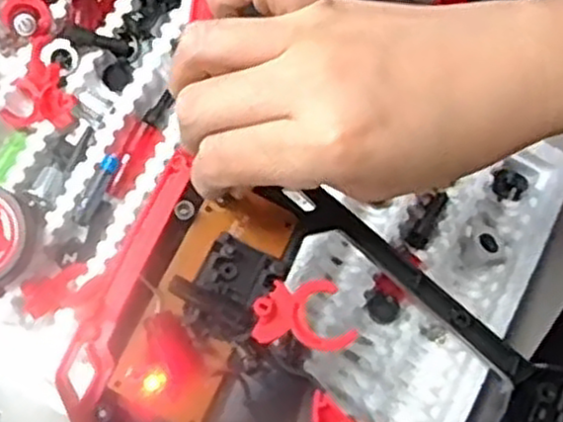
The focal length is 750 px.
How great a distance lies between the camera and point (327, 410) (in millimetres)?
307

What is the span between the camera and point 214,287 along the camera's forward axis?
0.306 m

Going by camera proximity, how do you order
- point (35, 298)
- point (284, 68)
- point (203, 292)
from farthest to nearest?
point (35, 298)
point (203, 292)
point (284, 68)

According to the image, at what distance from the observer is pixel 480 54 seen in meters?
0.255

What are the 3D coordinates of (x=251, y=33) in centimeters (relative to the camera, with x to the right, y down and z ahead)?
(-1.0, -6.0, 24.8)

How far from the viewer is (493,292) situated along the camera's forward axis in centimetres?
41.7

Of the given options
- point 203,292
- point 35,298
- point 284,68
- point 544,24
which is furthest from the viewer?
point 35,298

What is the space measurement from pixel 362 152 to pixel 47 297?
0.234 meters

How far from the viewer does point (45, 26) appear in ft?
1.402

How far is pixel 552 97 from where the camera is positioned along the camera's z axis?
10.32 inches

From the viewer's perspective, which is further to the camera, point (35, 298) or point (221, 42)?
point (35, 298)

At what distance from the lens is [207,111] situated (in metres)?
0.253

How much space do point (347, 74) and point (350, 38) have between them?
0.60 inches

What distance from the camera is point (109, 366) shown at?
30.2cm

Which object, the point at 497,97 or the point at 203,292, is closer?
the point at 497,97

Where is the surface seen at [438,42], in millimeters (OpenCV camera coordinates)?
(52, -56, 253)

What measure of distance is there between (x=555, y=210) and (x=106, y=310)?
251mm

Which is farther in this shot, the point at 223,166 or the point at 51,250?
the point at 51,250

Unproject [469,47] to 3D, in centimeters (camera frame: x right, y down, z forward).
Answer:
(6.3, -5.5, 25.6)

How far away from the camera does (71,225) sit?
0.413 metres

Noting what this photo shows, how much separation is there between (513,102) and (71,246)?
0.863 feet

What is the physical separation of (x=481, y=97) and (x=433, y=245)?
0.192 m

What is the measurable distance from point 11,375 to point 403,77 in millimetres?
288
